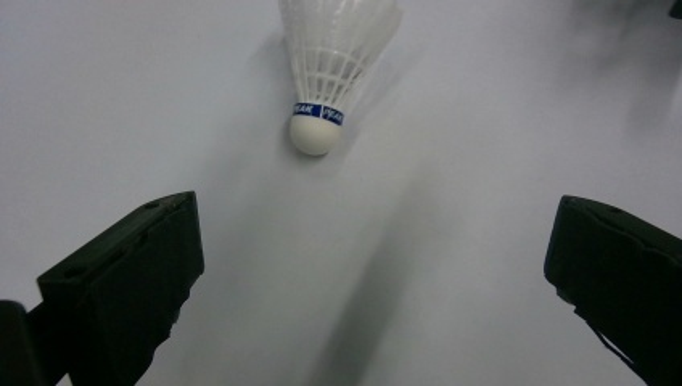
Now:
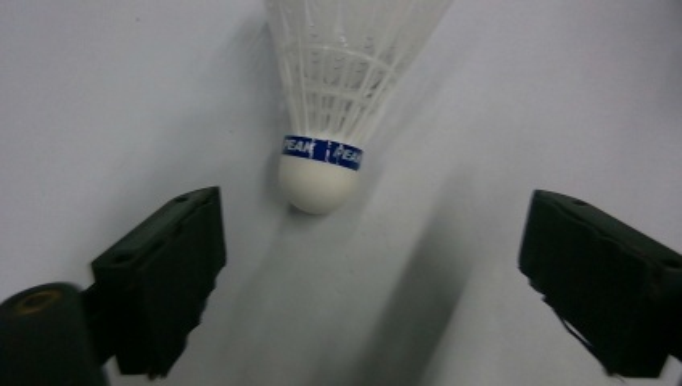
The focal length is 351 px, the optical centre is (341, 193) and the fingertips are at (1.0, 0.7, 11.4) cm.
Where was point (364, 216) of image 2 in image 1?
[346, 160]
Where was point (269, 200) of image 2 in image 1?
[283, 153]
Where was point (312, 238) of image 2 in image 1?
[310, 177]
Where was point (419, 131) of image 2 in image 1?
[384, 107]
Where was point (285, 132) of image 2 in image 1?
[294, 103]
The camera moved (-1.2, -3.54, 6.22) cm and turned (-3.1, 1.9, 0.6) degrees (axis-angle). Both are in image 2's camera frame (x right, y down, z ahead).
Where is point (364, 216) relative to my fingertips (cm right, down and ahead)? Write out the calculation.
In image 1: (346, 160)
Lens distortion: small
Corrected for the turn = (346, 160) rotated by (3.1, -1.9, -0.6) degrees = (334, 141)
Disparity in y = 141 − 216 = -75 px
Pixels from centre = 141 − 193 = -52 px
Depth = (focal length × move down − pixels from centre × move ahead) / disparity = (351 × (-3.54) − (-52) × 6.22) / (-75) = (-1242.54 − (-323.44)) / (-75) = -919.1 / (-75) = 12.3 cm
Right of the camera = (x − centre x) × depth / focal length = (364 − 341) × 12.3 / 351 = 0.8 cm
Down from the camera = (y − centre y) × depth / focal length = (216 − 193) × 12.3 / 351 = 0.8 cm
From the fingertips = (right, down, depth) − fingertips = (0.8, 0.8, 12.3) − (1.0, 0.7, 11.4) = (-0.2, 0.1, 0.9) cm
Between the fingers? maybe
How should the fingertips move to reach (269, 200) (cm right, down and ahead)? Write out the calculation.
In image 1: (283, 153)
Lens distortion: small
Corrected for the turn = (283, 153) rotated by (3.1, -1.9, -0.6) degrees = (270, 134)
Disparity in y = 134 − 200 = -66 px
Pixels from centre = 134 − 193 = -59 px
Depth = (focal length × move down − pixels from centre × move ahead) / disparity = (351 × (-3.54) − (-59) × 6.22) / (-66) = (-1242.54 − (-366.98)) / (-66) = -875.56 / (-66) = 13.3 cm
Right of the camera = (x − centre x) × depth / focal length = (269 − 341) × 13.3 / 351 = -2.7 cm
Down from the camera = (y − centre y) × depth / focal length = (200 − 193) × 13.3 / 351 = 0.3 cm
From the fingertips = (right, down, depth) − fingertips = (-2.7, 0.3, 13.3) − (1.0, 0.7, 11.4) = (-3.7, -0.4, 1.9) cm
Between the fingers? no
